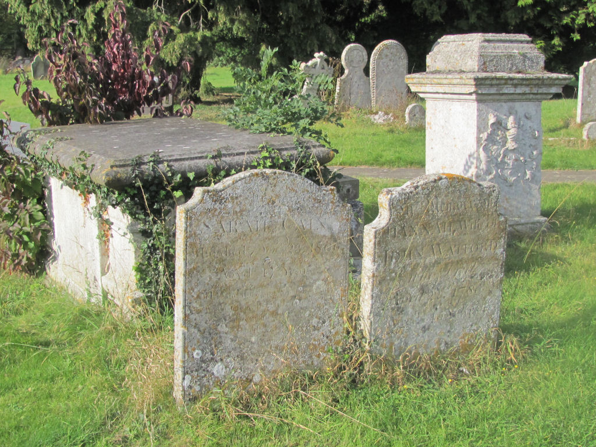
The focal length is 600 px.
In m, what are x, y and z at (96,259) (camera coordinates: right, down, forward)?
(-1.43, 0.25, 4.25)

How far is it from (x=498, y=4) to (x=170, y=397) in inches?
858

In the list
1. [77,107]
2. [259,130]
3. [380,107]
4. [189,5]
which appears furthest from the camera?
[189,5]

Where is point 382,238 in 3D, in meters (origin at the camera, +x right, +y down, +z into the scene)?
(0.43, 0.08, 3.10)

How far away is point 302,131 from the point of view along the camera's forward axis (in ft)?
15.5

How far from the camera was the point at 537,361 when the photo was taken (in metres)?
3.39

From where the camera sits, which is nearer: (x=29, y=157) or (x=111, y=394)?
(x=111, y=394)

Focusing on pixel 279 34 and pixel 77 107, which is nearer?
pixel 77 107

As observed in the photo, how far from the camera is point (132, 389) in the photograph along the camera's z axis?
3.01 meters

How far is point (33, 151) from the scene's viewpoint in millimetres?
4723

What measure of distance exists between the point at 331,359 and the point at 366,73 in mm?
24211

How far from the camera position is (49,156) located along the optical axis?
4.39m

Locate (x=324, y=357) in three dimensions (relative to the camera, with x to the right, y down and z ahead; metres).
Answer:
(0.14, 0.72, 3.25)

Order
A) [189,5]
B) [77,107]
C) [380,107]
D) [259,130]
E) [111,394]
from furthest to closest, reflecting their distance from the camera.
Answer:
[189,5], [380,107], [77,107], [259,130], [111,394]

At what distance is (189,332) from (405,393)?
3.77 feet

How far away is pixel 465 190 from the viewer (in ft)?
10.8

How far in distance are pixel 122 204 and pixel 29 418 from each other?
135 centimetres

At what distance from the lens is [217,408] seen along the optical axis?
2.98m

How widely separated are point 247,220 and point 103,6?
16732 millimetres

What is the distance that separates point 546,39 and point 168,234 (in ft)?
73.5

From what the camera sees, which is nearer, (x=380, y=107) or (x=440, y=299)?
(x=440, y=299)

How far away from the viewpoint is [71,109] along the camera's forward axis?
5.70 metres

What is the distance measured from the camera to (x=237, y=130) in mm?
5016
